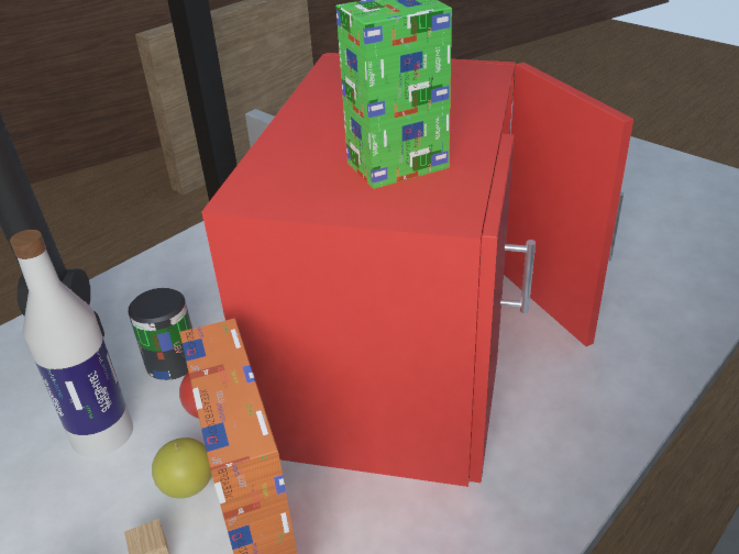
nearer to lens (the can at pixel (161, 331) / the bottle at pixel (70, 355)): the bottle
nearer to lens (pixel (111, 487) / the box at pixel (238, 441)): the box at pixel (238, 441)
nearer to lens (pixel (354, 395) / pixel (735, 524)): pixel (735, 524)
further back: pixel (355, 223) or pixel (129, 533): pixel (129, 533)
